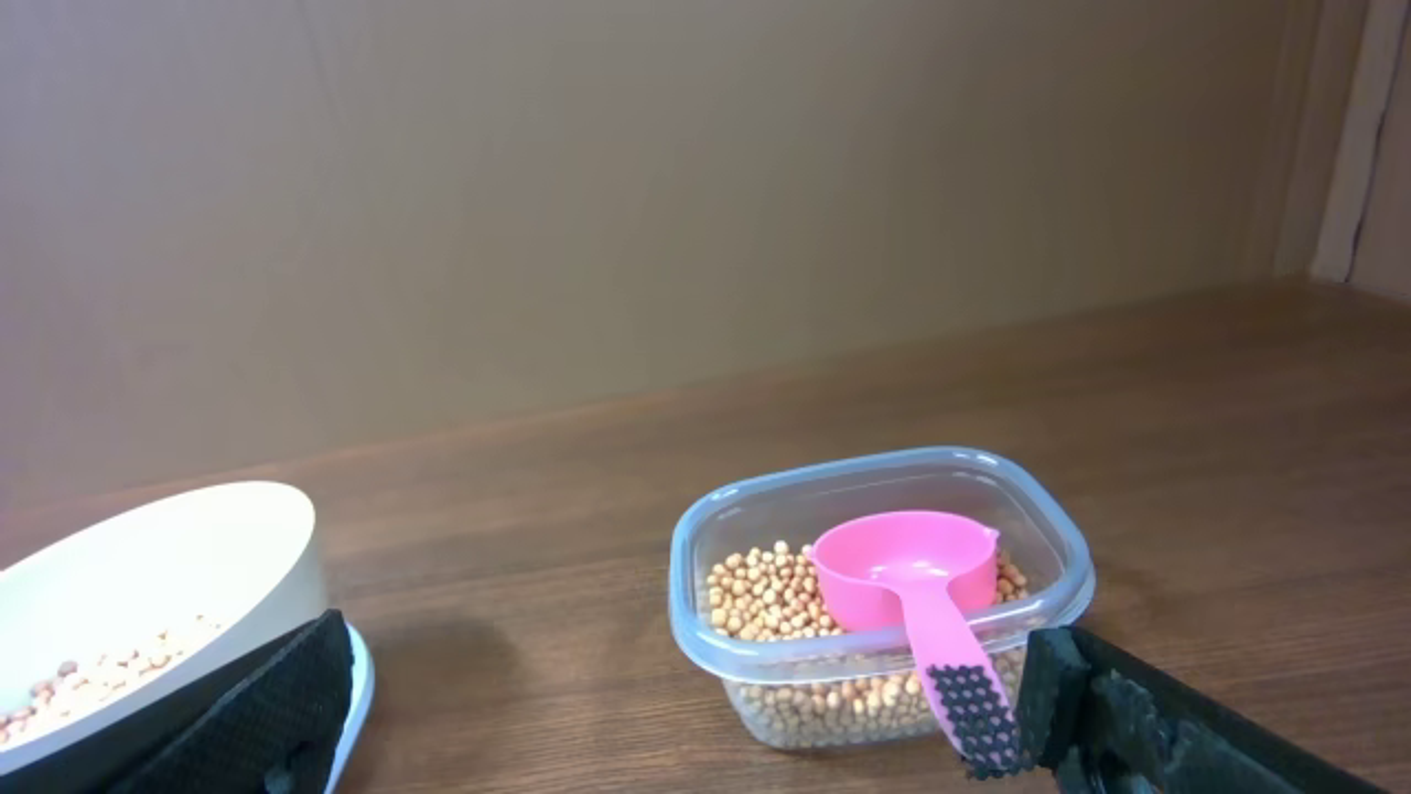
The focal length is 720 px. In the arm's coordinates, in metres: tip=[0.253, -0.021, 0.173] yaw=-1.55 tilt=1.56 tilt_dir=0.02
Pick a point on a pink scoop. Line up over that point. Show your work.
Pink scoop: at (905, 563)
Where the gripper would land: below the image
Error right in the image ≈ 0.067 m
Error up in the image ≈ 0.185 m
Image right, in the arm's axes = (cos(yaw), sin(yaw)) = (cos(-1.55), sin(-1.55)) = (0.021, -1.000)
Image up, in the arm's axes = (-sin(yaw), cos(yaw)) = (1.000, 0.021)
Move = error right × image right + error up × image up = 0.067 × (0.021, -1.000) + 0.185 × (1.000, 0.021) = (0.186, -0.063) m
Goal = tip + move = (0.253, -0.021) + (0.186, -0.063) = (0.439, -0.084) m
Length of the move = √(0.186² + (-0.063)²) = 0.196 m
Lined up to begin with (within 0.02 m)? 0.196 ≥ 0.02, so no
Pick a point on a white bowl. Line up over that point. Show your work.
White bowl: at (208, 552)
Where the gripper would land: below the image
Error right in the image ≈ -0.283 m
Error up in the image ≈ 0.230 m
Image right, in the arm's axes = (cos(yaw), sin(yaw)) = (cos(-1.55), sin(-1.55)) = (0.021, -1.000)
Image up, in the arm's axes = (-sin(yaw), cos(yaw)) = (1.000, 0.021)
Move = error right × image right + error up × image up = -0.283 × (0.021, -1.000) + 0.230 × (1.000, 0.021) = (0.224, 0.288) m
Goal = tip + move = (0.253, -0.021) + (0.224, 0.288) = (0.477, 0.267) m
Length of the move = √(0.224² + 0.288²) = 0.365 m
Lined up to begin with (within 0.02 m)? 0.365 ≥ 0.02, so no
